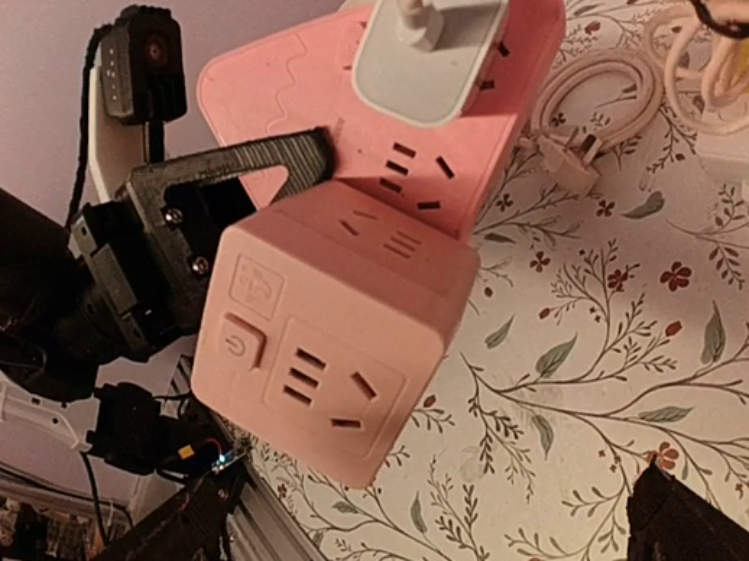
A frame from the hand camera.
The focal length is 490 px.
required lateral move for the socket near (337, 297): left
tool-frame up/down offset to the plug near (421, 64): up 8 cm
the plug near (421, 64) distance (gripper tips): 10 cm
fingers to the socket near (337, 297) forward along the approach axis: 3 cm
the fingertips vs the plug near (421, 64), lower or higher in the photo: lower
